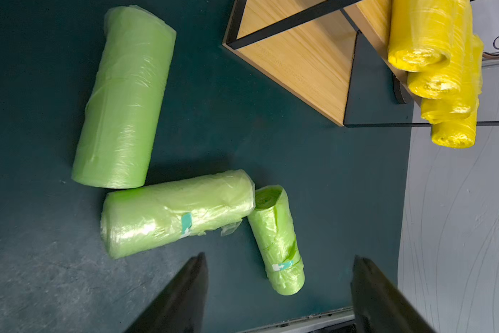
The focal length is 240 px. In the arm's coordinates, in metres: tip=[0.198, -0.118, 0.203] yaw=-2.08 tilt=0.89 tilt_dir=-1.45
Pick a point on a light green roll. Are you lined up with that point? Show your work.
Light green roll: at (149, 216)
Going straight down, the gripper lands at: (152, 199)
Error right in the image ~ -0.003 m
Error up in the image ~ -0.012 m
Image right, in the arm's axes = (cos(yaw), sin(yaw)) = (cos(-2.08), sin(-2.08)) = (-0.487, -0.873)
Image up, in the arm's axes = (-sin(yaw), cos(yaw)) = (0.873, -0.487)
Move = error right * image right + error up * image up = -0.003 * (-0.487, -0.873) + (-0.012) * (0.873, -0.487) = (-0.009, 0.008) m
New position = tip + move = (0.198, -0.118) + (-0.009, 0.008) = (0.189, -0.110) m
Distance to move = sqrt((-0.009)**2 + 0.008**2) = 0.012 m
Lined up (within 0.02 m)? 0.012 < 0.02, so yes
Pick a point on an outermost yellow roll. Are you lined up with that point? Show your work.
Outermost yellow roll: at (422, 15)
Going straight down, the gripper lands at: (152, 199)
Error right in the image ~ 0.157 m
Error up in the image ~ 0.143 m
Image right, in the arm's axes = (cos(yaw), sin(yaw)) = (cos(-2.08), sin(-2.08)) = (-0.487, -0.873)
Image up, in the arm's axes = (-sin(yaw), cos(yaw)) = (0.873, -0.487)
Move = error right * image right + error up * image up = 0.157 * (-0.487, -0.873) + 0.143 * (0.873, -0.487) = (0.048, -0.207) m
New position = tip + move = (0.198, -0.118) + (0.048, -0.207) = (0.246, -0.325) m
Distance to move = sqrt(0.048**2 + (-0.207)**2) = 0.212 m
Lined up (within 0.02 m)? 0.212 >= 0.02, so no
